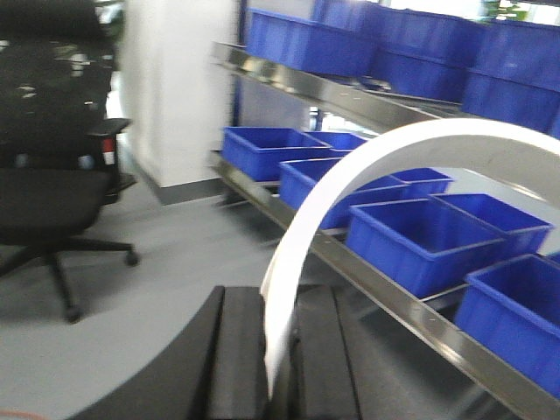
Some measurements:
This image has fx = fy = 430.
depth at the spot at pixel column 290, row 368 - 0.09 meters
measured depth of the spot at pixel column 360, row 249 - 1.44 meters
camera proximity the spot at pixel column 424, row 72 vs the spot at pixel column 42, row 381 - The spot at pixel column 42, row 381
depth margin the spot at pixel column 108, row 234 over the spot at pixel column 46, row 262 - 0.40 meters
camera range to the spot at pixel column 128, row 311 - 1.61 meters
